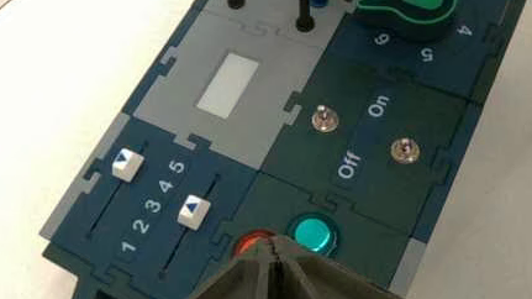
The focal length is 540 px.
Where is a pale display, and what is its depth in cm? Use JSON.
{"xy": [227, 84], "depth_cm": 37.2}
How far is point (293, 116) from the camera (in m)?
0.354
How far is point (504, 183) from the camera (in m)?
0.404
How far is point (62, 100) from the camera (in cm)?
49.4
